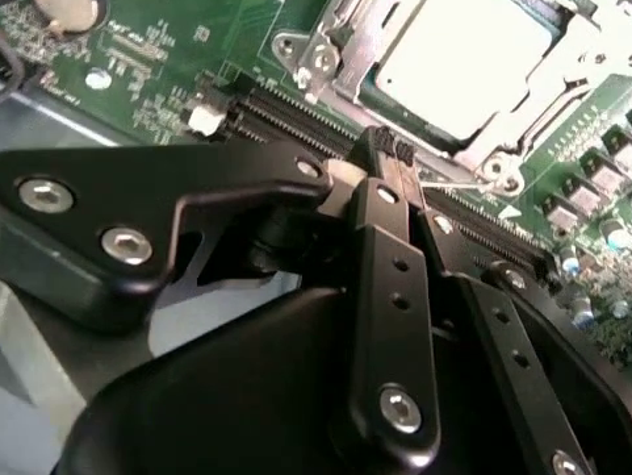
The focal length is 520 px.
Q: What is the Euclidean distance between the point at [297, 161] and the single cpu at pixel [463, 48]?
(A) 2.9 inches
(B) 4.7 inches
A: (A) 2.9 inches
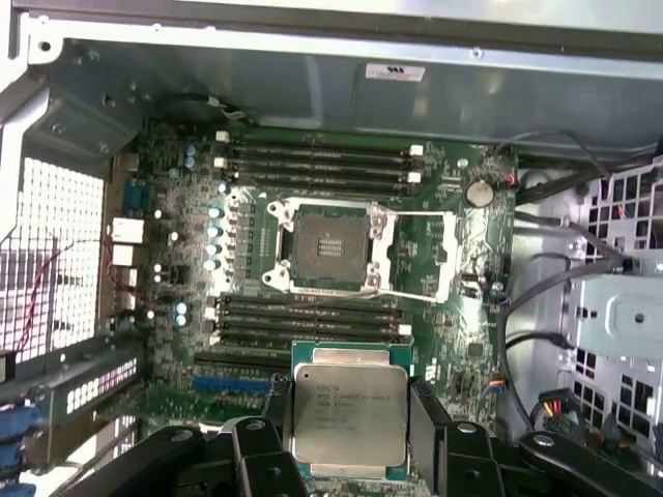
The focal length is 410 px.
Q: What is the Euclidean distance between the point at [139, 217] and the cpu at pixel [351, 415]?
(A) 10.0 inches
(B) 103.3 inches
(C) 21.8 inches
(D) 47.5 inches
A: (A) 10.0 inches
